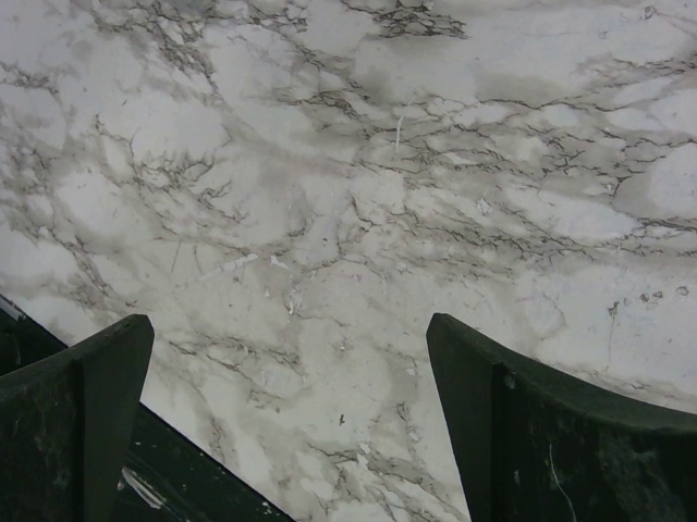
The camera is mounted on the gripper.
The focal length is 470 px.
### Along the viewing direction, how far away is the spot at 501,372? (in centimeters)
Approx. 9.9 centimeters

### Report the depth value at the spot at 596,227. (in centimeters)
Approx. 30.2 centimeters

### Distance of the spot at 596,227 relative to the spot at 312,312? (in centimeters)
Approx. 19.9 centimeters

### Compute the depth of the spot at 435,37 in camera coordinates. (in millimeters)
Approx. 335 millimeters

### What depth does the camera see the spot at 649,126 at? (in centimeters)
Approx. 29.4 centimeters

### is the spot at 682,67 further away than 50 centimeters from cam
Nope

